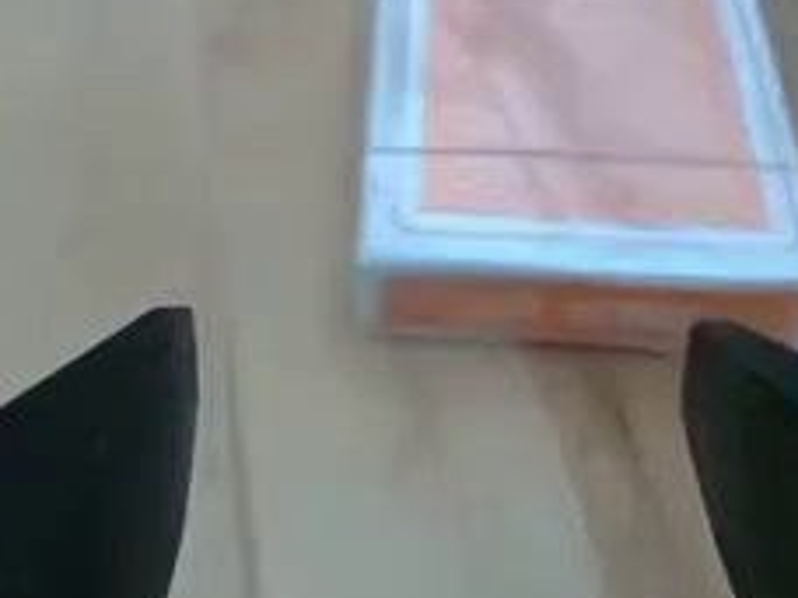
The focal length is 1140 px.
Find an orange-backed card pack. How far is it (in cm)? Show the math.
Pixel: (589, 215)
Opposite edges: (370, 116), (793, 132)
Size in the image = sqrt((793 - 370)^2 + (132 - 116)^2) = 423 px
True size: about 6.6 cm
Distance = focal length * true size / size in the image = 1140 * 6.6 / 423 = 17.8 cm
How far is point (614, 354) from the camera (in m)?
0.172
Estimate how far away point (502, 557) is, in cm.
14.9
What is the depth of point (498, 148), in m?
0.175
